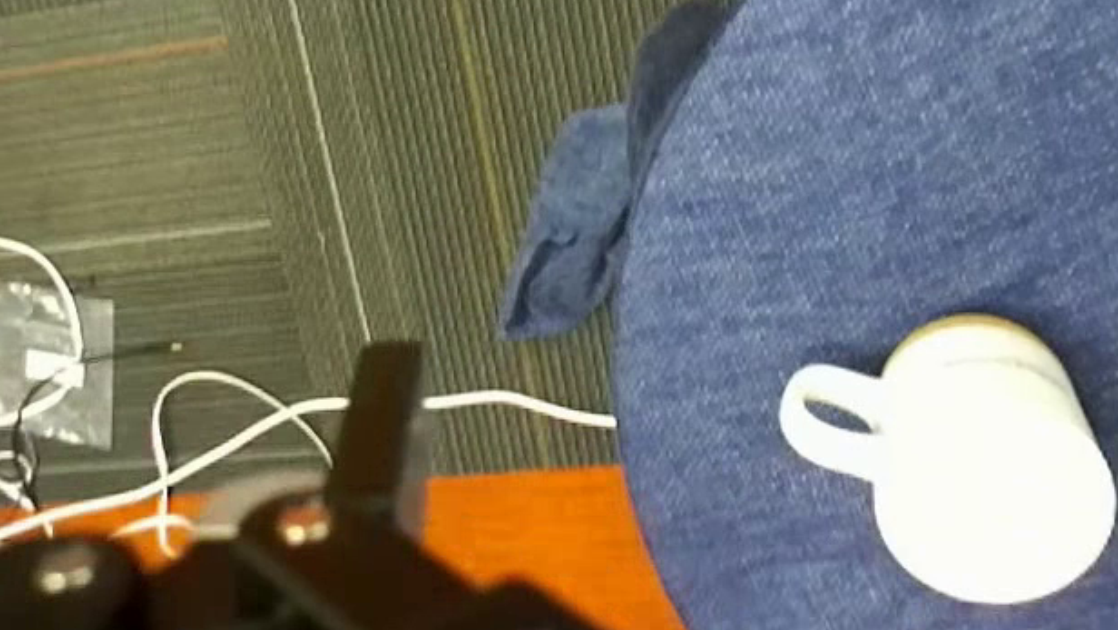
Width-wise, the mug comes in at 0.09 m.
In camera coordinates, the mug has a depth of 0.51 m.
